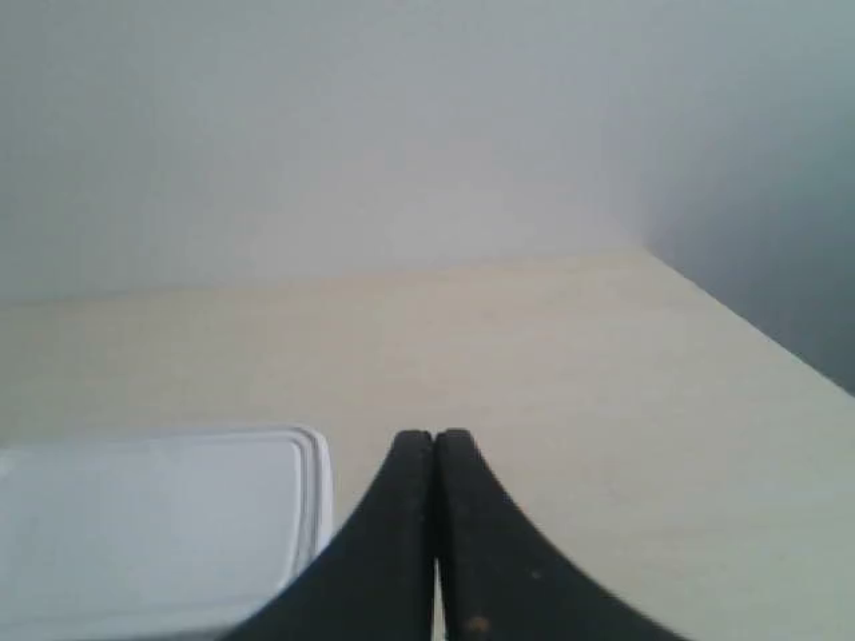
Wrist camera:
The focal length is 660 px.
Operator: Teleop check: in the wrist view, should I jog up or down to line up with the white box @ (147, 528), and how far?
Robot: down by 19.7 cm
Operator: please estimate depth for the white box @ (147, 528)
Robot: 39.9 cm
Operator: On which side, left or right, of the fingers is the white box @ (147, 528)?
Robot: left
